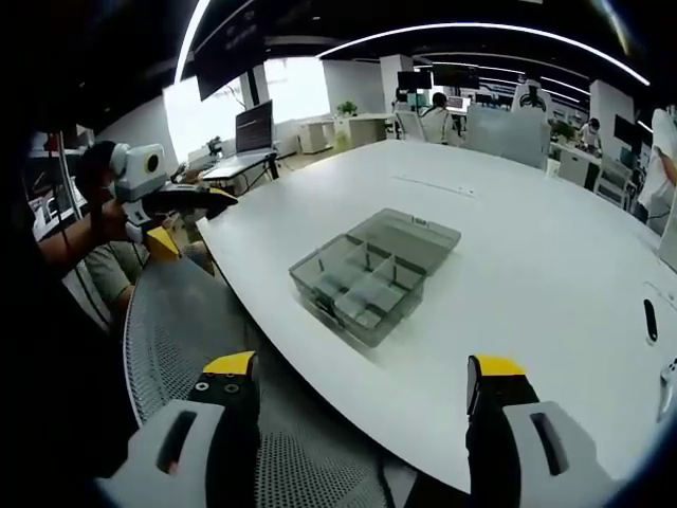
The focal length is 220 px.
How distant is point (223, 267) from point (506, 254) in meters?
0.58

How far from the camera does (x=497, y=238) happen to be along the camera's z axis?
1.271 feet

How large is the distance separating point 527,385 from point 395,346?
20.2cm

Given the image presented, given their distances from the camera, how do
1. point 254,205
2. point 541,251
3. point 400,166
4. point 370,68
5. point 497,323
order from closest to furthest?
point 497,323 → point 541,251 → point 254,205 → point 400,166 → point 370,68

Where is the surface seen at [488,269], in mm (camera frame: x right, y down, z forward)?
(222, 20, 328)

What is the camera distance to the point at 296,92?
12.870ft

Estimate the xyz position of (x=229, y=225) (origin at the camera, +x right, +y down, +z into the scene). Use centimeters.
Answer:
(-38.1, -9.5, 59.0)

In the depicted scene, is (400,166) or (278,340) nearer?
(278,340)

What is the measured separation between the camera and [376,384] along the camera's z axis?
0.22 m

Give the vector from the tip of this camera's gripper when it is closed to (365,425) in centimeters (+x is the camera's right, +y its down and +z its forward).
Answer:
(-0.1, 11.7, 5.3)

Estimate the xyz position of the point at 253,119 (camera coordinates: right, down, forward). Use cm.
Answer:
(-48.8, -66.1, 83.3)

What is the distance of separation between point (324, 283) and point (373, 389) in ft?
0.51

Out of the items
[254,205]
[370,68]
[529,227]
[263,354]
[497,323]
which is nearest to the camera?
[497,323]

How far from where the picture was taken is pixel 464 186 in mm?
595

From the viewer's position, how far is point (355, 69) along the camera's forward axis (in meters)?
4.46

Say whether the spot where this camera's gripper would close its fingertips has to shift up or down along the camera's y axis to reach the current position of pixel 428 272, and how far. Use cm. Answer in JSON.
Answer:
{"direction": "up", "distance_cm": 3.6}

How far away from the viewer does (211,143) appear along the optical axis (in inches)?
86.12

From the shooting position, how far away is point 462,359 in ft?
0.73

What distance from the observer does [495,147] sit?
36.16 inches

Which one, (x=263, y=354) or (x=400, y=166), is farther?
(x=400, y=166)

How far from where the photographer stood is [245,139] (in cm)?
91.8

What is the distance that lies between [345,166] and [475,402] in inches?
35.98

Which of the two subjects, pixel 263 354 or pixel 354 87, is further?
pixel 354 87

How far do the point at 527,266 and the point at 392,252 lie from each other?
254mm

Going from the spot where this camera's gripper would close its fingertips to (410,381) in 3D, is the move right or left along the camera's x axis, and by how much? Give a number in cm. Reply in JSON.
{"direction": "right", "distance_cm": 5.0}

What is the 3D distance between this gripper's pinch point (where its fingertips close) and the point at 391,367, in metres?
0.13

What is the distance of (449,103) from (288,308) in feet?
11.08
